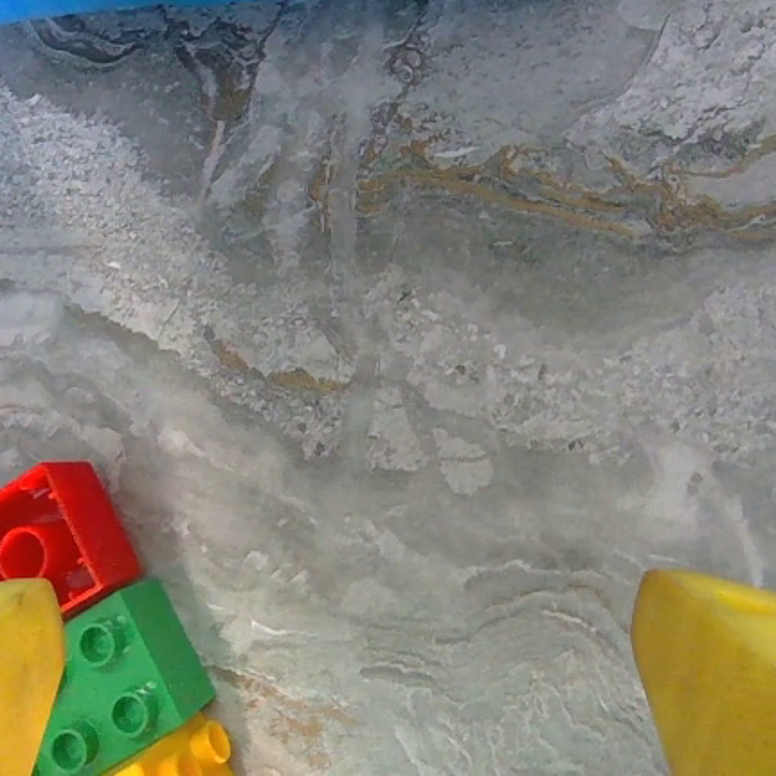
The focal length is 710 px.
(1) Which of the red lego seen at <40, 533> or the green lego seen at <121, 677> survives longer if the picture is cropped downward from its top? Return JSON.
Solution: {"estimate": "the green lego"}
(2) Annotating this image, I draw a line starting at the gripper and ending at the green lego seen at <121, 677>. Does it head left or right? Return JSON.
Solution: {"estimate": "left"}
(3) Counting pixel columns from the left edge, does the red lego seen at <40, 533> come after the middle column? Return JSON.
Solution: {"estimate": "no"}
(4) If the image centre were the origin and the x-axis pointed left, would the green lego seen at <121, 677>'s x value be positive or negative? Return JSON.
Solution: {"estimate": "positive"}
